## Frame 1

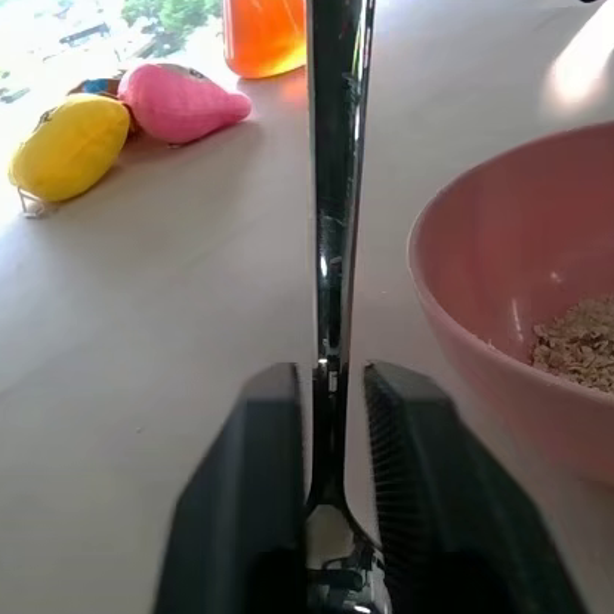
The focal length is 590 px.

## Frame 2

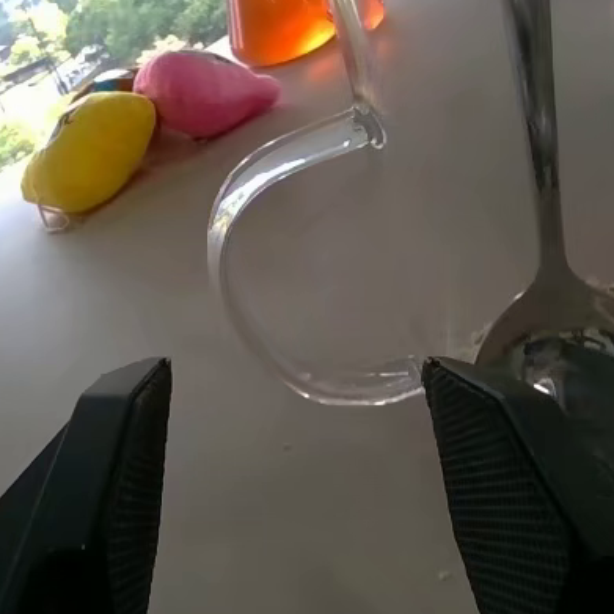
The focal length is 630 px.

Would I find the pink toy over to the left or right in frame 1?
Left.
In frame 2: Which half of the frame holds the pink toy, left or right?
Left.
